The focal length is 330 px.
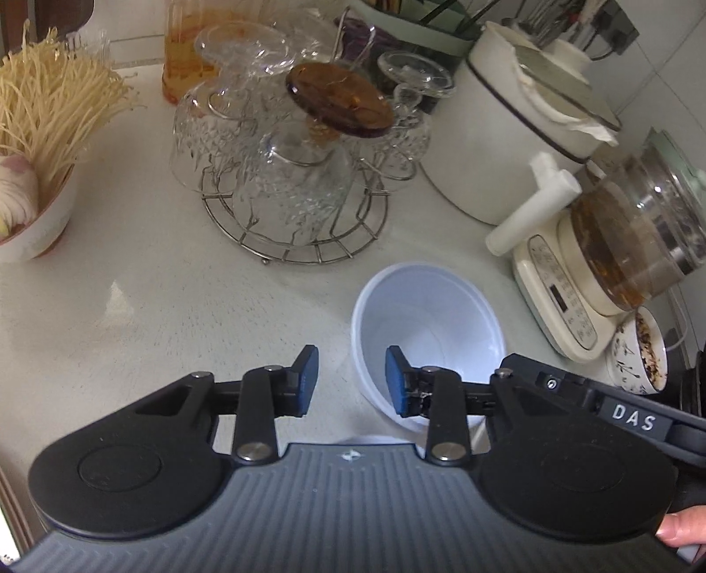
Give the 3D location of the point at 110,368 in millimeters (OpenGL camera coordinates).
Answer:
(-159, -60, -168)

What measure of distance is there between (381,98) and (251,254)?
147 millimetres

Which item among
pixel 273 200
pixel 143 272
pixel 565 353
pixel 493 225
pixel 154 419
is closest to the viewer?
pixel 154 419

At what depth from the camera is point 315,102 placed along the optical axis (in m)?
0.135

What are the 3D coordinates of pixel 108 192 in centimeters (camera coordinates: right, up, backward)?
(-20.8, 7.2, -21.8)

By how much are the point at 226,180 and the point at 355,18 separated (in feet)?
0.659

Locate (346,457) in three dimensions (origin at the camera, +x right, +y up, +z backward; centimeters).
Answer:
(-0.1, -3.6, -5.9)

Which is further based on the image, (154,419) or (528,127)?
(528,127)

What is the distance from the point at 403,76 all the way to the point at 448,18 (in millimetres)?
203

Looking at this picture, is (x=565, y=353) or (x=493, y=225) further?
(x=493, y=225)

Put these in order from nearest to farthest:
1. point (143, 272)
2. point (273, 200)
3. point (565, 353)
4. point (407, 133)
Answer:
1. point (273, 200)
2. point (143, 272)
3. point (407, 133)
4. point (565, 353)

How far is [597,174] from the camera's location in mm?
460

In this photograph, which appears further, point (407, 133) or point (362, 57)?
point (407, 133)

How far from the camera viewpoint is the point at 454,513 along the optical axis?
0.138 feet

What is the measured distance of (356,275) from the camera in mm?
265

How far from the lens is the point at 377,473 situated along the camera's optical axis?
2.12 inches

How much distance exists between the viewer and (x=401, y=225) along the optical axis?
0.307 metres

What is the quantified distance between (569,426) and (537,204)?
9.35 inches

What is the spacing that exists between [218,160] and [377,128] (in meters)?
0.103

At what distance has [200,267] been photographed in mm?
223

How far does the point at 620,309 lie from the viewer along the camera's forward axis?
0.295 meters

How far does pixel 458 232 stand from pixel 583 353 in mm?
189

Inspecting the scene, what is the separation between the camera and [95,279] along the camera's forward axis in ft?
0.616
